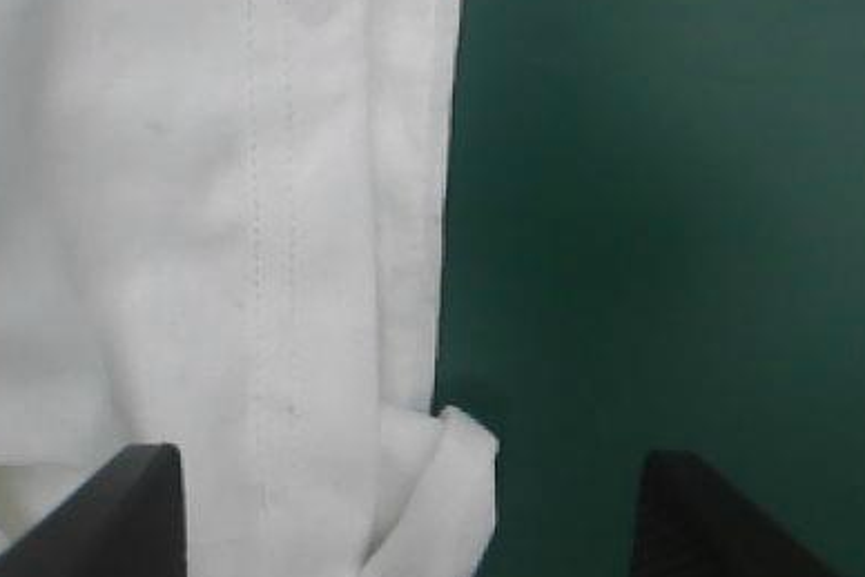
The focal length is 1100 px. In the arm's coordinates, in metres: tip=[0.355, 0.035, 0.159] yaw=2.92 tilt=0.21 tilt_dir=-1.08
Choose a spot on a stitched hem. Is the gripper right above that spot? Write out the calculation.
Stitched hem: pixel (277, 201)
Spot straight below the gripper: (465, 323)
Offset right in the picture ≈ -0.033 m
Offset up in the picture ≈ 0.022 m
Picture right, in the arm's axes = (cos(yaw), sin(yaw)) = (cos(2.92), sin(2.92)) = (-0.976, 0.220)
Picture up, in the arm's axes = (-sin(yaw), cos(yaw)) = (-0.220, -0.976)
Move = offset right * picture right + offset up * picture up = -0.033 * (-0.976, 0.220) + 0.022 * (-0.220, -0.976) = (0.027, -0.029) m
Target = tip + move = (0.355, 0.035) + (0.027, -0.029) = (0.382, 0.006) m
Length of the move = sqrt(0.027^2 + (-0.029)^2) = 0.040 m
Lined up (within 0.02 m)? 0.040 >= 0.02, so no
